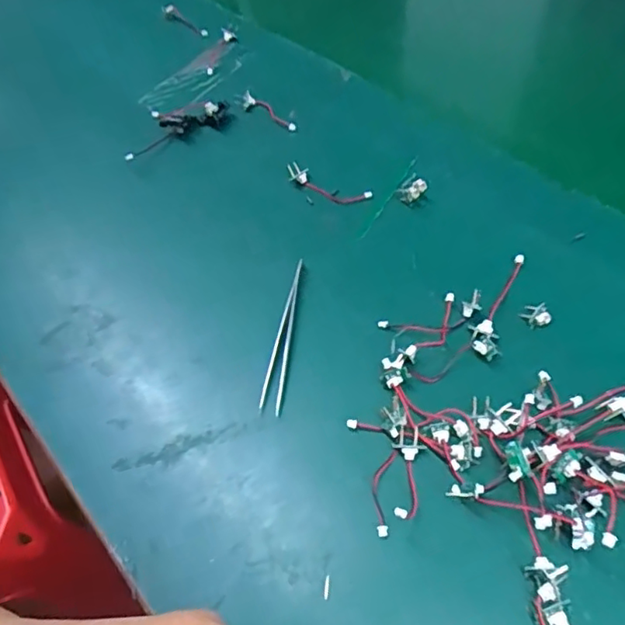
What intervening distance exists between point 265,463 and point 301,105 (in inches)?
12.55

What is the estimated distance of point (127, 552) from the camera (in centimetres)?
26.9

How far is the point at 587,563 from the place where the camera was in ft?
0.814

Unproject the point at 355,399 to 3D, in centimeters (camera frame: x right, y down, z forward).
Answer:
(2.2, 4.7, 30.3)

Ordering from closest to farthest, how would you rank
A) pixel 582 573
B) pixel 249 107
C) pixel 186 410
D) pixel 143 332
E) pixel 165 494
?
pixel 582 573, pixel 165 494, pixel 186 410, pixel 143 332, pixel 249 107

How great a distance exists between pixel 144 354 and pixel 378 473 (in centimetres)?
16.0

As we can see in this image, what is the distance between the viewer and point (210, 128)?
0.463 meters

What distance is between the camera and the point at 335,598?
0.248 meters

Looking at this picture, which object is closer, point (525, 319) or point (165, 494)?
point (165, 494)

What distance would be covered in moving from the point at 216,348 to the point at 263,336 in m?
0.030

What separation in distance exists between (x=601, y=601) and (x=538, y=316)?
146 millimetres

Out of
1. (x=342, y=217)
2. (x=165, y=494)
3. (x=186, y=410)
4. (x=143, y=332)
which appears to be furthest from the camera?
(x=342, y=217)

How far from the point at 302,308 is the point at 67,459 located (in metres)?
0.159

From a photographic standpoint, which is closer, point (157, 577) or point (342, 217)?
point (157, 577)

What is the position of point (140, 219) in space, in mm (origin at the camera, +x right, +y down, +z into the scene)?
(-133, -71, 435)

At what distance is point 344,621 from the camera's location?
0.243 m

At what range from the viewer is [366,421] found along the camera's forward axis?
296mm

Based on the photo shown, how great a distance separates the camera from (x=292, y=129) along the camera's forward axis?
453 millimetres

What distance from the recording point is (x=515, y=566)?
24.8 cm

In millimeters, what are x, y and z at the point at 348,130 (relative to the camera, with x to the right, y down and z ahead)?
(27, -147, 475)

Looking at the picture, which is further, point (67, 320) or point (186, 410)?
point (67, 320)

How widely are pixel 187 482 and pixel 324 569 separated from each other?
0.084 meters

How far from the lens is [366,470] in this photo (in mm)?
280
